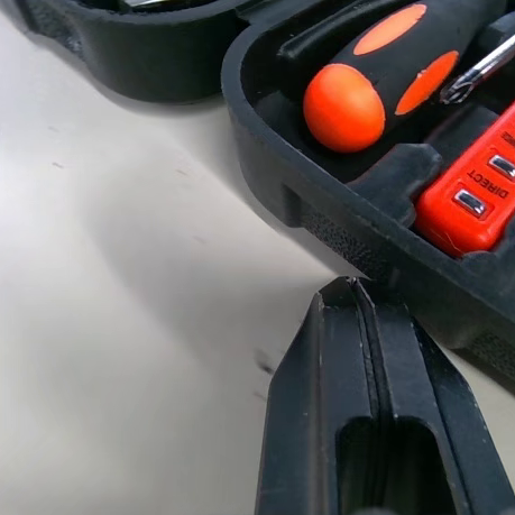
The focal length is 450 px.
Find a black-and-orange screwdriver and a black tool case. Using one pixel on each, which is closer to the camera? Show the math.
Black-and-orange screwdriver: at (389, 70), depth ≈ 10.6 cm
Black tool case: at (489, 305), depth ≈ 6.9 cm
Comparison: 6.9 < 10.6
Answer: black tool case
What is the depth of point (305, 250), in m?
0.108
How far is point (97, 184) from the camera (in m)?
0.115
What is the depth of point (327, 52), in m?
0.116
